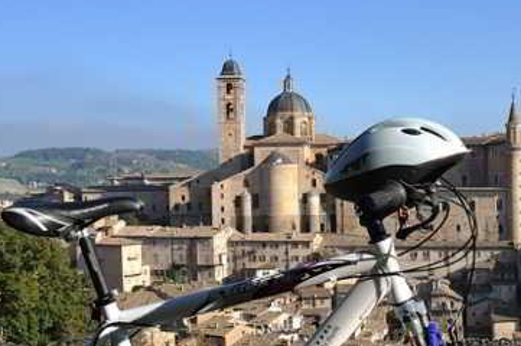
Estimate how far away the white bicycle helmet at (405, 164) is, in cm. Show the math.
Edges: (324, 182), (468, 148)
Actual size ~ 32.5 cm
Size in the image = sqrt((468 - 324)**2 + (182 - 148)**2) = 148 px
Focal length ~ 930 px
Depth = focal length * actual size / size in the image = 930 * 32.5 / 148 = 204.2 cm
